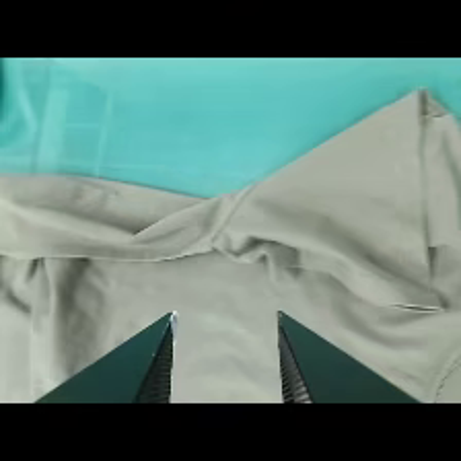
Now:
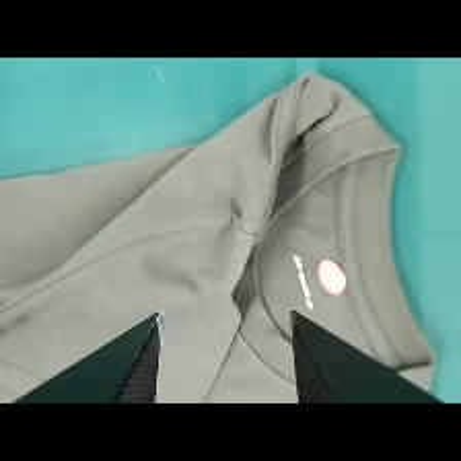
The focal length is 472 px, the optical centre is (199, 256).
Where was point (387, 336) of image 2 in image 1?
out of view
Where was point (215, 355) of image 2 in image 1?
hidden
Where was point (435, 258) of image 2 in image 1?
out of view
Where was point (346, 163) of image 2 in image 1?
out of view
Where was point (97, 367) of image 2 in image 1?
on the gripper
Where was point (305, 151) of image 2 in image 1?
out of view
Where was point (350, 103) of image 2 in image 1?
out of view
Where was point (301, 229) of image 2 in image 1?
out of view
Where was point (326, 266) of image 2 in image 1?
out of view
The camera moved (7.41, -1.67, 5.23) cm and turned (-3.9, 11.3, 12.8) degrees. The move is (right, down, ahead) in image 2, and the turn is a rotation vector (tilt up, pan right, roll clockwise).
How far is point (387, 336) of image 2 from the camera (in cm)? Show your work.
Match in image 1: out of view, so can't triangulate
Estimated depth ≈ 29.8 cm
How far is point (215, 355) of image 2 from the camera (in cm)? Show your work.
Match in image 1: hidden, so can't triangulate
Estimated depth ≈ 32.6 cm
